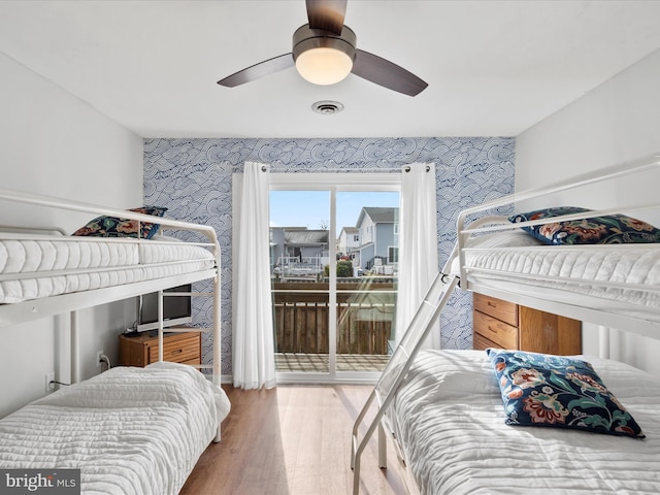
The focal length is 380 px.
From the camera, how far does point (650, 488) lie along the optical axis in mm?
1222

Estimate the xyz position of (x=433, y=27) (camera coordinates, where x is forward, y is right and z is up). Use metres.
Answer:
(1.92, 0.53, 1.13)

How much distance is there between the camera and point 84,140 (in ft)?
9.48

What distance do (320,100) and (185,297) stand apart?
7.11 feet

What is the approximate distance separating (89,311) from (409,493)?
267 cm

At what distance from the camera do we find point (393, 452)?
102 inches

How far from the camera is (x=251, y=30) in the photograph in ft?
6.43

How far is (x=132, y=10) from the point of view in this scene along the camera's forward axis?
180 cm

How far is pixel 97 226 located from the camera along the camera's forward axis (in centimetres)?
244

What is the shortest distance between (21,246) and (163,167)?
2848 mm

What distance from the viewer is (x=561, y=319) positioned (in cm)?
282

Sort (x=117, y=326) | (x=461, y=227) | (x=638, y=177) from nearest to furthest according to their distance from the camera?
(x=461, y=227), (x=638, y=177), (x=117, y=326)

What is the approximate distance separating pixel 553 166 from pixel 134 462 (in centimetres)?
345

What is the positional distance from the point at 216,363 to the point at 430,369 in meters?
1.64

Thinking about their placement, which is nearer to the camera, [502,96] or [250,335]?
[502,96]

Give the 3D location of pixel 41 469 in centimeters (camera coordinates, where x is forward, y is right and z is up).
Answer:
(146, -112, -87)

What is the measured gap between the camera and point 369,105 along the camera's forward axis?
9.62ft

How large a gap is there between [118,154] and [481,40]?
3034 mm

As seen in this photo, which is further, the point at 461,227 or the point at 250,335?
the point at 250,335

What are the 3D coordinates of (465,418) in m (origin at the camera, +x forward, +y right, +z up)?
(1.71, 0.62, -0.78)

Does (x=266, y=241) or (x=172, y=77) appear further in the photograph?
(x=266, y=241)

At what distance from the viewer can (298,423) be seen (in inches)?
118

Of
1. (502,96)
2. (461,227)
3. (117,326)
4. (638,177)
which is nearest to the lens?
(461,227)
